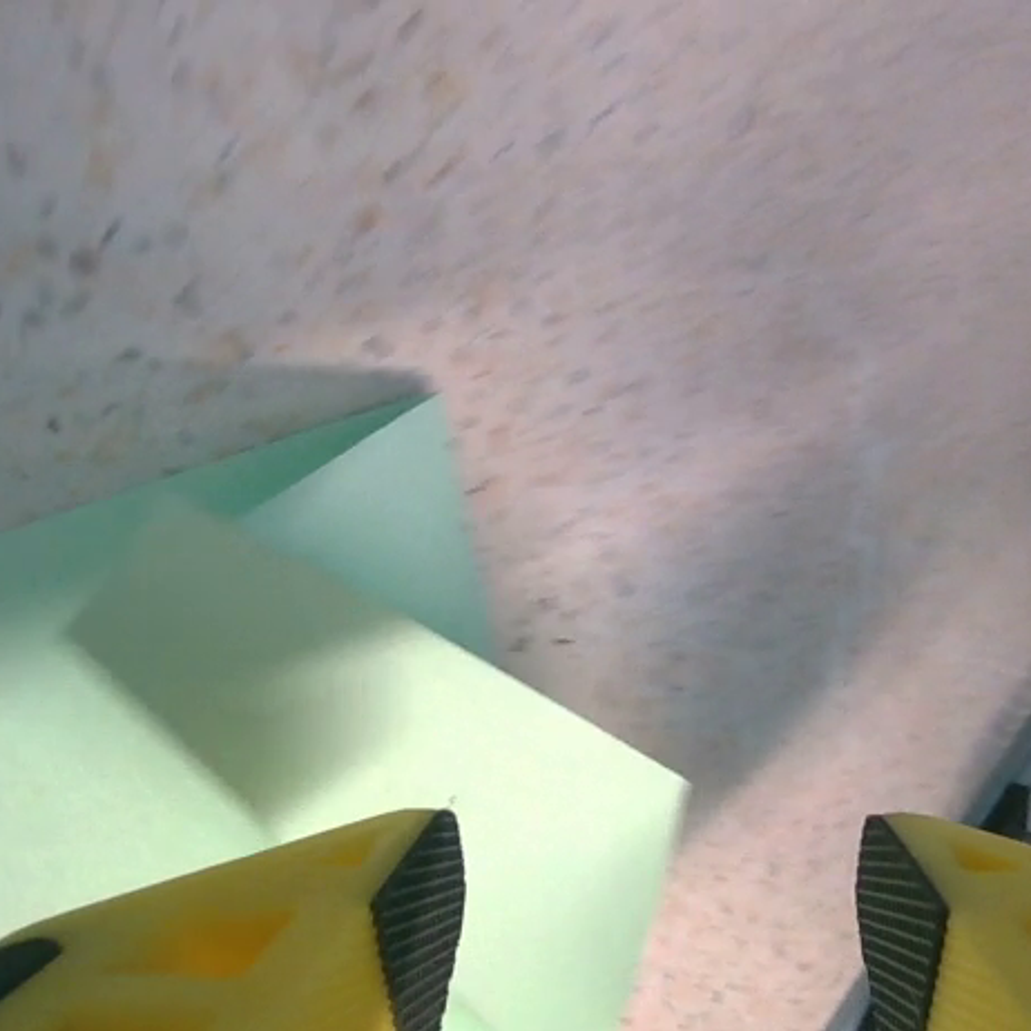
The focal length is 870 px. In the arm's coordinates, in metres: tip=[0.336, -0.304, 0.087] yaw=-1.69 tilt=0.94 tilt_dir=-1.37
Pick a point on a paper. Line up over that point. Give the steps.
Paper: pixel (268, 670)
Where the gripper would land: (298, 690)
Offset right in the picture ≈ -0.005 m
Offset up in the picture ≈ 0.004 m
Picture right, in the arm's axes = (cos(yaw), sin(yaw)) = (cos(-1.69), sin(-1.69)) = (-0.119, -0.993)
Picture up, in the arm's axes = (-sin(yaw), cos(yaw)) = (0.993, -0.119)
Move = offset right × picture right + offset up × picture up = -0.005 × (-0.119, -0.993) + 0.004 × (0.993, -0.119) = (0.005, 0.004) m
New position = tip + move = (0.336, -0.304) + (0.005, 0.004) = (0.341, -0.300) m
Length of the move = √(0.005² + 0.004²) = 0.006 m
Already lined up (within 0.02 m)? 0.006 < 0.02, so yes
